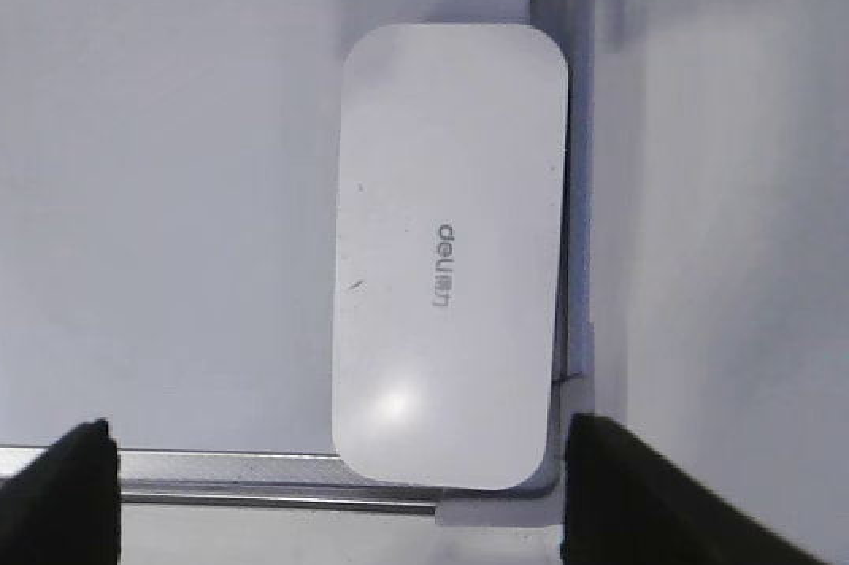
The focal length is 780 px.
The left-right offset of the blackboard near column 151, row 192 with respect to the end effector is 6.0 centimeters to the left.
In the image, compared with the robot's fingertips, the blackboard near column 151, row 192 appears higher.
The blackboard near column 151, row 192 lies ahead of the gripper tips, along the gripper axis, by 15.6 centimeters.
